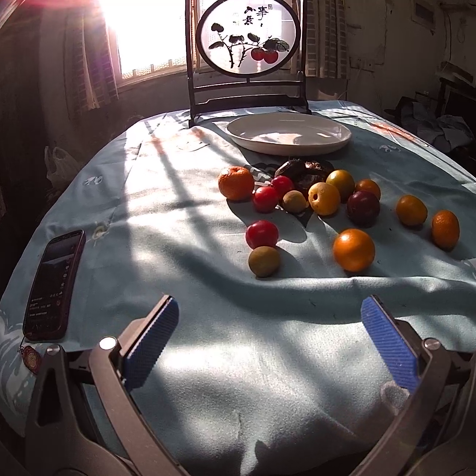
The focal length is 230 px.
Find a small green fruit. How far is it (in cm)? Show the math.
Location: (264, 261)
Edge pixels: (248, 265), (280, 258)
Size in pixels = sqrt((280 - 248)^2 + (265 - 258)^2) = 33 px
Actual size ≈ 2.8 cm
Depth = focal length * actual size / size in pixels = 230 * 2.8 / 33 = 19.5 cm
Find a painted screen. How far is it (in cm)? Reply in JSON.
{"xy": [249, 38], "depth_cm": 47.0}
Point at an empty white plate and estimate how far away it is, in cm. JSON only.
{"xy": [255, 141], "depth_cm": 34.0}
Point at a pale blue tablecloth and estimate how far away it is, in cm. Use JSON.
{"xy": [159, 205], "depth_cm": 27.6}
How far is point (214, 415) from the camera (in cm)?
9.7
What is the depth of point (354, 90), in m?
1.146
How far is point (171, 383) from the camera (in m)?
0.111
